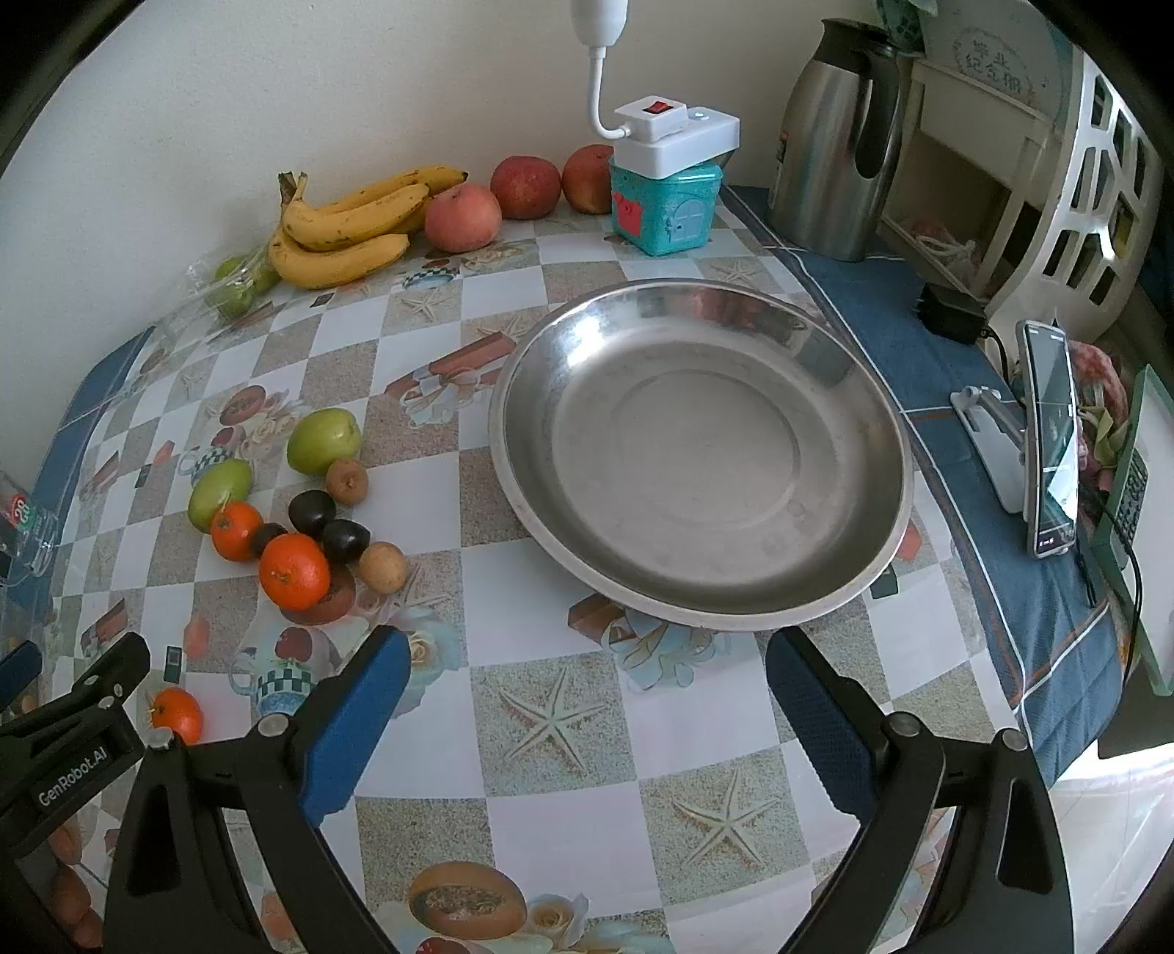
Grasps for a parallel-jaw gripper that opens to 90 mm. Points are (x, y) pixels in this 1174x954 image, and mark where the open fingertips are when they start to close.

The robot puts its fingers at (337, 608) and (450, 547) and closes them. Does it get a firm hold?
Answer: Yes

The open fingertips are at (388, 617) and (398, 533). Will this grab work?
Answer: Yes

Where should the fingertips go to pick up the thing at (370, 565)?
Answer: [[362, 608], [419, 539]]

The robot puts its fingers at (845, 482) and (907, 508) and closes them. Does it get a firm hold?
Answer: Yes

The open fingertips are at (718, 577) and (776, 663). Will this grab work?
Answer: No

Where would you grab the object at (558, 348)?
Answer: [[826, 469], [922, 491]]

